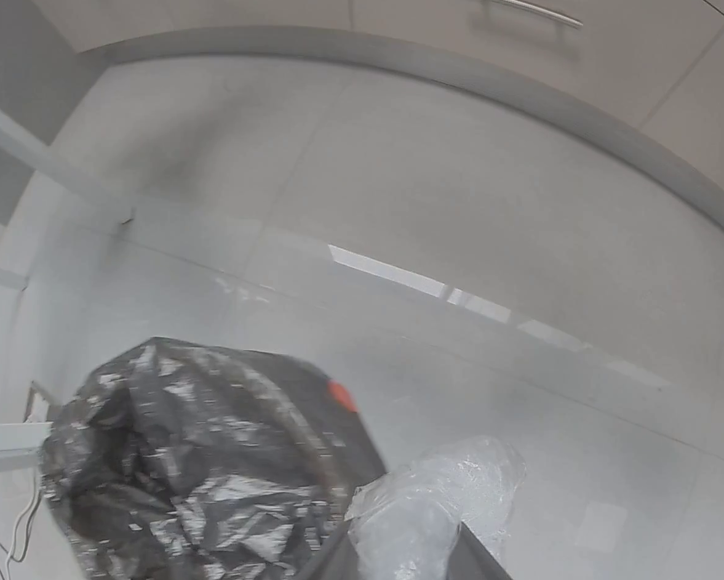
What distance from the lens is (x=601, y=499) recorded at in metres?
0.31

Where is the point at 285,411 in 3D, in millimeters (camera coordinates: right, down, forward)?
(-36, 55, 140)

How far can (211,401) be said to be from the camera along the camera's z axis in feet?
0.47

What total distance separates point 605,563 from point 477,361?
1.249 feet

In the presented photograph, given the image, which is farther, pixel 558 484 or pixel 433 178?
pixel 433 178

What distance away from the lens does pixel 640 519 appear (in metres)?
0.29

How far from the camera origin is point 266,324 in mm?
440

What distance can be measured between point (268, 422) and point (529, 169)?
1.742 ft

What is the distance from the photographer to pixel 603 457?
333 mm

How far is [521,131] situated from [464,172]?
0.15 metres

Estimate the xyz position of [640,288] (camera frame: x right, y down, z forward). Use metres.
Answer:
(0.438, -0.022, 0.401)

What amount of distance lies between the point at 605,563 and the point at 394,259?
22.07 inches

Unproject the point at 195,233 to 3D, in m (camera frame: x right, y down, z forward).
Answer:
(-0.267, -0.097, 0.497)

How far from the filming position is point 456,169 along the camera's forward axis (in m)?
0.48

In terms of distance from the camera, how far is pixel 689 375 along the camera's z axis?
13.75 inches

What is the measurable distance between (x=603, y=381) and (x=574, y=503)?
7.11 inches

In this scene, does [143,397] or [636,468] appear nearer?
[143,397]

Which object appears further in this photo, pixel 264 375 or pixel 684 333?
pixel 684 333

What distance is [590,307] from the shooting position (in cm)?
40.0

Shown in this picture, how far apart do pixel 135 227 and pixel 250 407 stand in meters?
0.55

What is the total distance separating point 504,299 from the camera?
1.366ft
